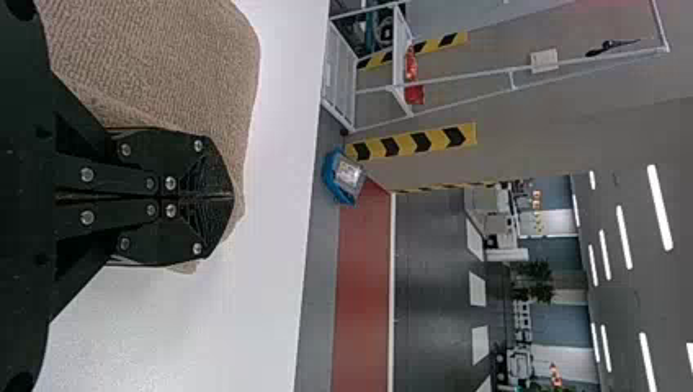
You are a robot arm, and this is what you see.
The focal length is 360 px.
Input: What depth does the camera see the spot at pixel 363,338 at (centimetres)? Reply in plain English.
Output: Measured from the camera, the spot at pixel 363,338 is 241.0 centimetres away.
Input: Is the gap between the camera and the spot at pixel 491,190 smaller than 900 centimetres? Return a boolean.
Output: true
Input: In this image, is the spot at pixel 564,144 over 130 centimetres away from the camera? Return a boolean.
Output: true
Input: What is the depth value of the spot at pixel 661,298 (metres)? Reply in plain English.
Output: The estimated depth of the spot at pixel 661,298 from the camera is 5.245 metres.
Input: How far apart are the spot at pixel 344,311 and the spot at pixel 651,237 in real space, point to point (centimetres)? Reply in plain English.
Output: Measured in 3D, the distance from the spot at pixel 344,311 to the spot at pixel 651,237 is 569.2 centimetres.
